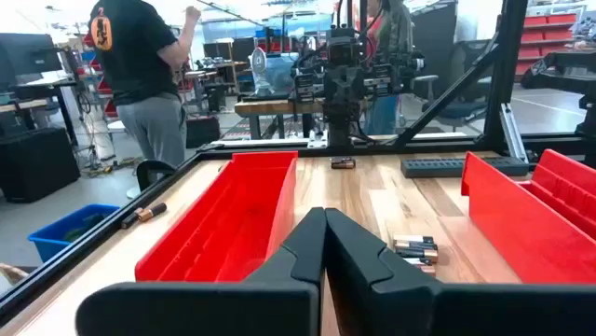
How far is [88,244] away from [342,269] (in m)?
0.472

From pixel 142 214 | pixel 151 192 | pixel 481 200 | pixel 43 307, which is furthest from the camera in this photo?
pixel 151 192

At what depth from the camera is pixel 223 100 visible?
5132 millimetres

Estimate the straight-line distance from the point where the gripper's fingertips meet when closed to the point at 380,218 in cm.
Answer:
37.4

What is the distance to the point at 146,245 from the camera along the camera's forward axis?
431 millimetres

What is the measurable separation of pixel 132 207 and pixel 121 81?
1062 mm

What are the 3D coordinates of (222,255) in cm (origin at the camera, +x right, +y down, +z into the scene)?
(-9.6, 10.4, 37.1)

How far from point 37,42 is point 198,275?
4624mm

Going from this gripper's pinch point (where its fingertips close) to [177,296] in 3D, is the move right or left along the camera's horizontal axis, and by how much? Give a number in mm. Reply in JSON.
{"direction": "left", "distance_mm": 24}

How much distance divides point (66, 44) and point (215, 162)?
14.896 ft

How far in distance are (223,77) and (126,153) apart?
2094 millimetres

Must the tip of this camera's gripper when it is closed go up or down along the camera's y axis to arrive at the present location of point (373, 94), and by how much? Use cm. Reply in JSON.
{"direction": "up", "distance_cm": 16.4}

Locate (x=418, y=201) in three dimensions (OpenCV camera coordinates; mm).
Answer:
(199, 51, 505)

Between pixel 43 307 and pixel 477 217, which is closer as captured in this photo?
pixel 43 307

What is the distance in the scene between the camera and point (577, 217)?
0.343 m

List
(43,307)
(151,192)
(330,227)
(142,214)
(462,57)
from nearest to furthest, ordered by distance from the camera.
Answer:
(330,227), (43,307), (142,214), (151,192), (462,57)

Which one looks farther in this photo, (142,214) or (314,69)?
(314,69)

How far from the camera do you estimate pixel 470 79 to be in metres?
0.676

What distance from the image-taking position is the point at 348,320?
0.074m

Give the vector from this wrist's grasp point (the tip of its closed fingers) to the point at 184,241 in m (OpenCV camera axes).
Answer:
(-0.119, 0.047, 0.174)

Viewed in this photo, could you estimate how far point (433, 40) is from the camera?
3.380m

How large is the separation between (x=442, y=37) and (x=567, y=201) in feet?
11.770

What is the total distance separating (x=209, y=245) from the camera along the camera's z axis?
335mm

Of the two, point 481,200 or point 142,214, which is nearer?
point 481,200

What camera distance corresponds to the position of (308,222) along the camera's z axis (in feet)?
0.300

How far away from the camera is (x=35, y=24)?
11.726 feet

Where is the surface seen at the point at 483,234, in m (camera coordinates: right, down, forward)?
(0.248, 0.086, 0.404)
